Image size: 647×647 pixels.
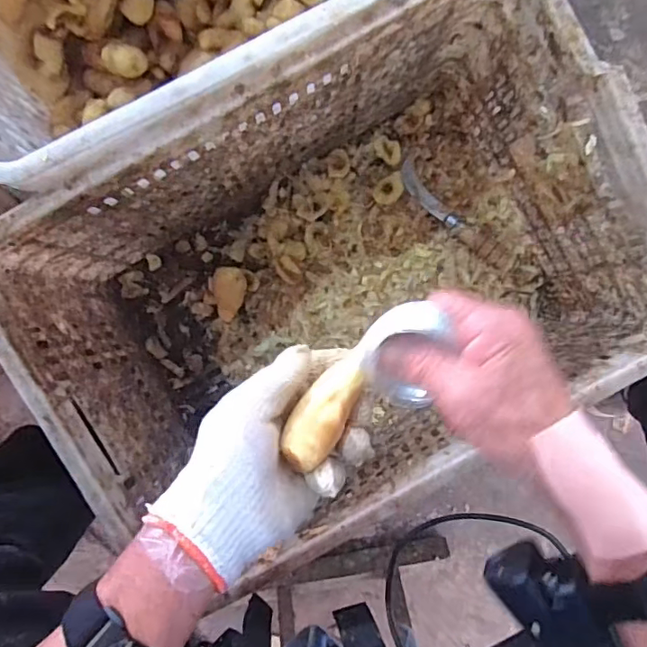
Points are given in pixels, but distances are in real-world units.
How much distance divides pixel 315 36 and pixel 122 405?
1.224 feet

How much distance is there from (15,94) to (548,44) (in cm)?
50.7

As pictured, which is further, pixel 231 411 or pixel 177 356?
pixel 177 356

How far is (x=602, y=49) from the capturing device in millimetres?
689

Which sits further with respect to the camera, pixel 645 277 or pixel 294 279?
pixel 294 279

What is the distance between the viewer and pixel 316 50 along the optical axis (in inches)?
16.21

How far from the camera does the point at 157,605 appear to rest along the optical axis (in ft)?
0.887

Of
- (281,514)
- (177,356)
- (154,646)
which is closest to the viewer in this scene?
(154,646)

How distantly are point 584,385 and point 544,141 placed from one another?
0.773ft

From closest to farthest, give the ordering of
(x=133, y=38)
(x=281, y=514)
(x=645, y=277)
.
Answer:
(x=281, y=514), (x=645, y=277), (x=133, y=38)

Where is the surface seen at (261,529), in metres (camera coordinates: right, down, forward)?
(-0.035, 0.117, 0.300)

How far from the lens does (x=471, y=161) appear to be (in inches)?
26.04

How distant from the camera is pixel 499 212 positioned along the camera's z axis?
0.632m

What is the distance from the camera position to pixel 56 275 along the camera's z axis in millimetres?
551

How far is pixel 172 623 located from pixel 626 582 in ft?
0.756

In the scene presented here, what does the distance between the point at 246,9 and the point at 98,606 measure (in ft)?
1.879

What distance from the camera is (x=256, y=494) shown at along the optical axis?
0.975ft

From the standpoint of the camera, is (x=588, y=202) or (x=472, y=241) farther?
(x=472, y=241)

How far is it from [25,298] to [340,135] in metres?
0.371

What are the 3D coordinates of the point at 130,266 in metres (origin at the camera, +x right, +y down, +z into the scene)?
(-0.241, -0.070, 0.680)

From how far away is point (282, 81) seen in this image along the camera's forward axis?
42.1cm

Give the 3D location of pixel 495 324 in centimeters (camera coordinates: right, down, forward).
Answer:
(8.8, 0.1, 27.4)

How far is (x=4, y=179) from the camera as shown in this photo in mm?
401
